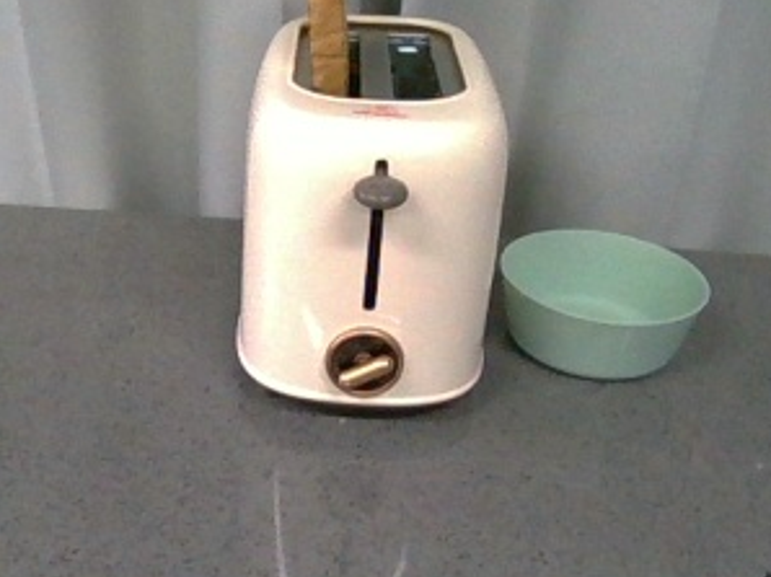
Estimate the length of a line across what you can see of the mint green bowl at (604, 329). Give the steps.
Physical size ≈ 11.3 cm
Opposite edges: (508, 305), (702, 305)
Size in the image = 702 - 508 = 194 px
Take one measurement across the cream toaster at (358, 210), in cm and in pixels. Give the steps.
Physical size ≈ 12.3 cm
Opposite edges: (244, 203), (497, 220)
Size in the image = √((497 - 244)² + (220 - 203)²) = 254 px
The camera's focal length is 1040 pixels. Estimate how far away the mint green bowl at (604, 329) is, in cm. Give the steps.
Distance = focal length · physical size / size in the image = 1040 · 11.3 / 194 = 60.6 cm
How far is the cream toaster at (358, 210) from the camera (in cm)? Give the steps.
Distance = focal length · physical size / size in the image = 1040 · 12.3 / 254 = 50.4 cm
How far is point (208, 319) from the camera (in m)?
0.654
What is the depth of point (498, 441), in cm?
54.6
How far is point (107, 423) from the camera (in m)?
0.554
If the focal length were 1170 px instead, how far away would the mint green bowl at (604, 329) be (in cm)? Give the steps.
Distance = focal length · physical size / size in the image = 1170 · 11.3 / 194 = 68.1 cm
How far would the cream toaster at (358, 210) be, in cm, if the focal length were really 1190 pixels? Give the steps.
Distance = focal length · physical size / size in the image = 1190 · 12.3 / 254 = 57.6 cm
